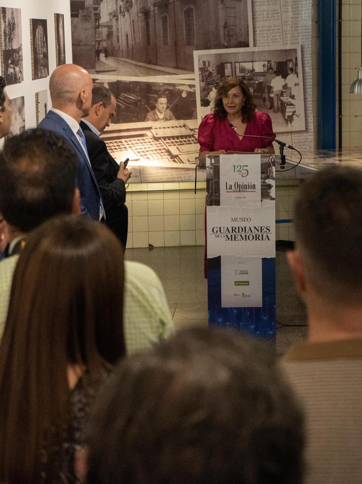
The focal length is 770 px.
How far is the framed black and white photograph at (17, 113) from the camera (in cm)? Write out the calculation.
Edge pixels: (17, 97), (17, 134)
Actual span ≈ 26.5 cm
Apparent span = 134 − 97 = 37 px
Depth = focal length × actual span ÷ apparent span = 770 × 26.5 ÷ 37 = 551.5 cm
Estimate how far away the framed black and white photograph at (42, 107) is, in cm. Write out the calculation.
Edge pixels: (37, 91), (38, 124)
Actual span ≈ 27.1 cm
Apparent span = √((38 − 37)² + (124 − 91)²) = 33 px
Depth = focal length × actual span ÷ apparent span = 770 × 27.1 ÷ 33 = 632.3 cm
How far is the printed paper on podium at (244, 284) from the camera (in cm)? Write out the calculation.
Edge pixels: (241, 256), (241, 307)
Actual span ≈ 34.7 cm
Apparent span = 307 − 256 = 51 px
Depth = focal length × actual span ÷ apparent span = 770 × 34.7 ÷ 51 = 523.9 cm
